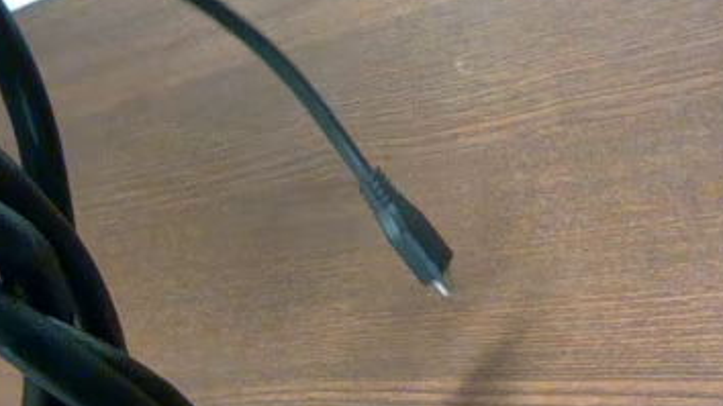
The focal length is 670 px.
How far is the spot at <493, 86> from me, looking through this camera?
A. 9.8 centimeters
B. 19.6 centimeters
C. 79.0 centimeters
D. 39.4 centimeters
D
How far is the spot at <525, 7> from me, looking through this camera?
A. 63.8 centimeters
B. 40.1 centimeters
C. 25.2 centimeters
B
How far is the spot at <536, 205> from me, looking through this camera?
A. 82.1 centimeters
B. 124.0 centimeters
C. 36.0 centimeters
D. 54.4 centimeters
C
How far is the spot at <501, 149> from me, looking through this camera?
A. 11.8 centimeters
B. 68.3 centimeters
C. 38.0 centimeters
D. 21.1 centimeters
C
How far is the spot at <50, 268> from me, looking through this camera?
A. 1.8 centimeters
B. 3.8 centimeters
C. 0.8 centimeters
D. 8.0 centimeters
D
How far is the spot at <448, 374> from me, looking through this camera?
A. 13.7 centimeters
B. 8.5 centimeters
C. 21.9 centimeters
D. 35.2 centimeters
D
